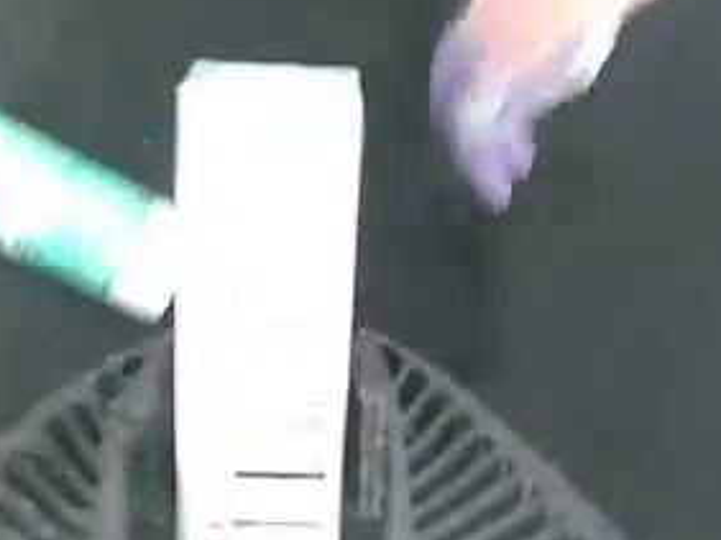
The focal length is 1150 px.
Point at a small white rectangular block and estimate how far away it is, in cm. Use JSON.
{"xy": [272, 134], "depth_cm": 11.0}
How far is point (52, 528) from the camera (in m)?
0.098
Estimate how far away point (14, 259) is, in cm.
26.4
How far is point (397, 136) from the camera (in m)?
0.286
